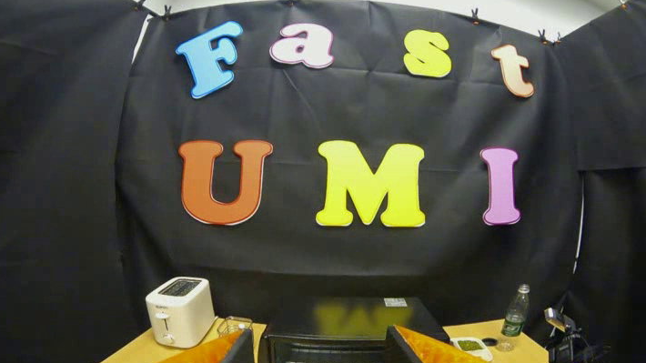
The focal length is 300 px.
How much farther off is the toaster at [180, 311] than the spot at pixel [241, 357]? Give it in m. No need to be exact. Leave out the unit.
Answer: 0.41
How much farther off is the spot at pixel [384, 220] than the spot at pixel [466, 340]? Give it in m. No need to be exact. Leave out the unit.
Answer: 0.25
Give me the range from the camera to the spot at pixel [492, 193]. Give it in m. No need to be exact. Leave out the unit.
Answer: 0.80
What's the distance to the spot at pixel [475, 215] from the camera position? Give it in m. No need to be exact. Leave out the unit.
Answer: 0.79
